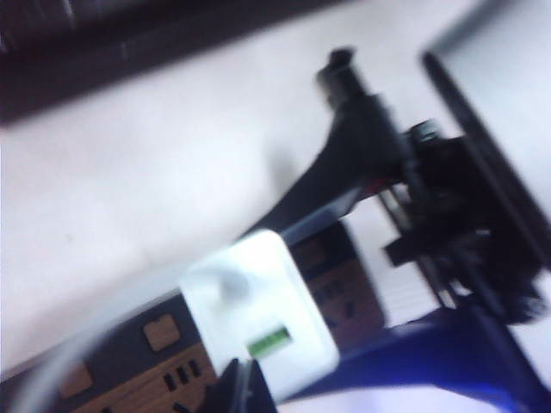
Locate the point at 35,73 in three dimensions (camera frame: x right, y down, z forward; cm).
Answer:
(-11.2, -6.1, 17.8)

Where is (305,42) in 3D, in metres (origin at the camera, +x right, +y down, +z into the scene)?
(0.014, -0.104, 0.246)

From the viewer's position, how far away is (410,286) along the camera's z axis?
25.5 cm

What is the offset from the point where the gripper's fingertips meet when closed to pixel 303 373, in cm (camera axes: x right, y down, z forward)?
(1.4, 0.4, 0.5)

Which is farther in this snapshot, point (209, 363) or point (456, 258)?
point (209, 363)

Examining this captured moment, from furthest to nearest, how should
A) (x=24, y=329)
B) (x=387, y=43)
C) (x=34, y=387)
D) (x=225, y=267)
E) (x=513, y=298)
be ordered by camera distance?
(x=387, y=43)
(x=24, y=329)
(x=34, y=387)
(x=513, y=298)
(x=225, y=267)

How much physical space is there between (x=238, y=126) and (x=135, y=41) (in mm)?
68

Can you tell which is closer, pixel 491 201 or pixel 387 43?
pixel 491 201

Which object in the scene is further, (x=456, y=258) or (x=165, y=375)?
(x=165, y=375)

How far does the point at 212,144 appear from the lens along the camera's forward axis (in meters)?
0.226

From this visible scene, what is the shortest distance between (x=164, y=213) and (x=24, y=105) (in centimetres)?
8.4

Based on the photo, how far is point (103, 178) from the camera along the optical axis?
210mm

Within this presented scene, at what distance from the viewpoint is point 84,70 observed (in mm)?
191

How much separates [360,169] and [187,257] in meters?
0.124

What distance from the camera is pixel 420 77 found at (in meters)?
0.268

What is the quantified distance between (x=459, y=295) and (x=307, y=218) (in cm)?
5.8

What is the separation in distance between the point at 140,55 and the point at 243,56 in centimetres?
6.0

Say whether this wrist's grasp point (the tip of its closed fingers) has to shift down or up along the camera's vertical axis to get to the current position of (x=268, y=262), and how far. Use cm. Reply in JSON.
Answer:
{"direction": "up", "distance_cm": 2.3}

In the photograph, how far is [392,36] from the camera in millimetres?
263

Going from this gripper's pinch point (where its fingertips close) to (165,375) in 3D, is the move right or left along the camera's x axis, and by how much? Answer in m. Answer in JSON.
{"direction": "left", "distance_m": 0.044}

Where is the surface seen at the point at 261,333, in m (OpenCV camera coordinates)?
(-0.006, 0.032, 0.101)

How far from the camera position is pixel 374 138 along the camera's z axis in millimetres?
133

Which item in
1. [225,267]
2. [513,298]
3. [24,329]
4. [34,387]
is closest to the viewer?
[225,267]

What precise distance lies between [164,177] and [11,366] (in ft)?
0.392

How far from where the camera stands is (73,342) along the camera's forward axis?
0.183 meters

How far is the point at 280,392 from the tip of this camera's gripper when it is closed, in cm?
1.2

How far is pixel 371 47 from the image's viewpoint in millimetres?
259
